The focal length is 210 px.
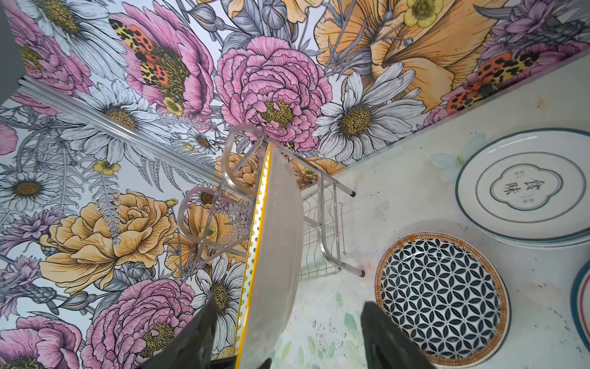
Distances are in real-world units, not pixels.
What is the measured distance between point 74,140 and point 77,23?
1.210 feet

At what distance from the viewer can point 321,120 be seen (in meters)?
0.608

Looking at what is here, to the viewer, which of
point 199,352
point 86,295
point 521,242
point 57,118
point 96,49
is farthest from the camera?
point 57,118

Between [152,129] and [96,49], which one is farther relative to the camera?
[152,129]

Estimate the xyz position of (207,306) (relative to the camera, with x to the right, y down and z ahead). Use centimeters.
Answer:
(-3.4, 4.3, 8.7)

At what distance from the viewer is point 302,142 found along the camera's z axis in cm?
69.8

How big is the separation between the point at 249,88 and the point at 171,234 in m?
0.594

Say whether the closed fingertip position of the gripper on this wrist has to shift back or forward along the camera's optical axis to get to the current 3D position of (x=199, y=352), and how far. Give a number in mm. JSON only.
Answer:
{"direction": "back", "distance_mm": 20}

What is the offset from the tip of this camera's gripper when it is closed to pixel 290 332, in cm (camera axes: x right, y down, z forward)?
(0.6, 34.6, 54.7)

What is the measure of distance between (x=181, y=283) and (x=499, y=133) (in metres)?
1.003

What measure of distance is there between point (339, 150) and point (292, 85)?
0.865 ft

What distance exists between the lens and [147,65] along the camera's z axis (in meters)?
0.559

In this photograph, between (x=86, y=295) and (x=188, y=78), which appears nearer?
(x=188, y=78)

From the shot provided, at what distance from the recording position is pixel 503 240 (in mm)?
333

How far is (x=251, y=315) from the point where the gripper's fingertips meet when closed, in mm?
29

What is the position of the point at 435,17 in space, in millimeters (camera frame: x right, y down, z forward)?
(264, -300, 373)

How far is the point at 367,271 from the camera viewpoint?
0.520 meters

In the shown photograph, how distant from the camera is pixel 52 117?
68.1 centimetres

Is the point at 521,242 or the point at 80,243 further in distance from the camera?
the point at 80,243

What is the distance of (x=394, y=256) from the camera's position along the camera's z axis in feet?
1.471

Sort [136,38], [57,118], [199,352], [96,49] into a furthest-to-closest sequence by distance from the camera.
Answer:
[57,118] → [96,49] → [136,38] → [199,352]

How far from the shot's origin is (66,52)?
1.840 feet

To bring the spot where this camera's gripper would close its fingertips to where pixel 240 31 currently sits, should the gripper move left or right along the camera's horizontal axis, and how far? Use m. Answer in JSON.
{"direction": "left", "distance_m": 0.104}

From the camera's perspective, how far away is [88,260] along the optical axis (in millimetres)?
644

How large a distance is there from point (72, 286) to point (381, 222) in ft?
2.970

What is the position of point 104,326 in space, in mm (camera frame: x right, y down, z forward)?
(-565, 372, 630)

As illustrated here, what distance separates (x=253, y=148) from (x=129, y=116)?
1.740 ft
